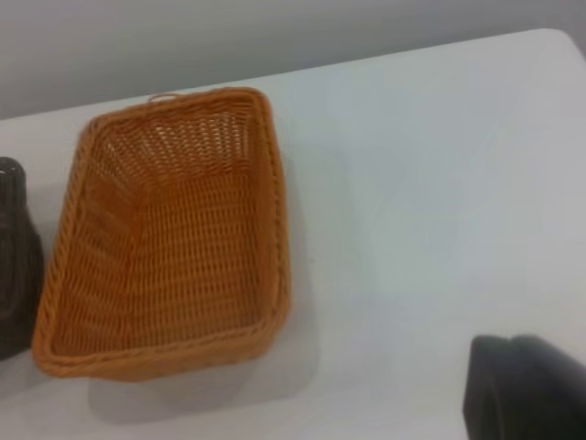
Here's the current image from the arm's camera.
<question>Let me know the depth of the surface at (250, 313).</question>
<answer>roughly 45.9 cm</answer>
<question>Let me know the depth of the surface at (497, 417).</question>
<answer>roughly 10.4 cm</answer>
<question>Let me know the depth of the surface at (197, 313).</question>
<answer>roughly 46.6 cm</answer>
